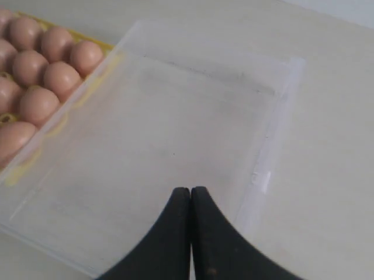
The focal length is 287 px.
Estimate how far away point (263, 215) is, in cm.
34.1
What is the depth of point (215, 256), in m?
0.069
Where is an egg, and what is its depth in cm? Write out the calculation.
Position in the image: (59, 78)
Edge pixels: (50, 90), (71, 66)
Size in the image = √((71 − 50)² + (90 − 66)²) = 32 px
Real size ≈ 3.7 cm
Distance from the camera = focal length × real size ÷ size in the image = 287 × 3.7 ÷ 32 = 33.2 cm
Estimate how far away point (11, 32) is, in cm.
37.8
